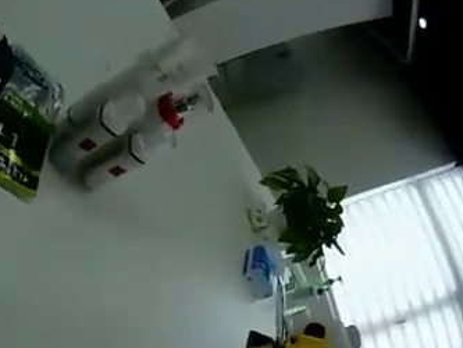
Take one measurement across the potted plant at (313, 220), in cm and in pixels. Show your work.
Real size ≈ 32.5 cm
Endpoints: (302, 175), (322, 256)
Size in pixels = √((322 - 302)² + (256 - 175)²) = 83 px
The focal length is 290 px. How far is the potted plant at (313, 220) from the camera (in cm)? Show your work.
Distance = focal length · real size / size in pixels = 290 · 32.5 / 83 = 113.6 cm
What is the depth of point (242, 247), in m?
0.86
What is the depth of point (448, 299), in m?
2.11
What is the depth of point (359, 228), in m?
2.49
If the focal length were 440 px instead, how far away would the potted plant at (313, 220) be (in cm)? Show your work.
Distance = focal length · real size / size in pixels = 440 · 32.5 / 83 = 172.3 cm
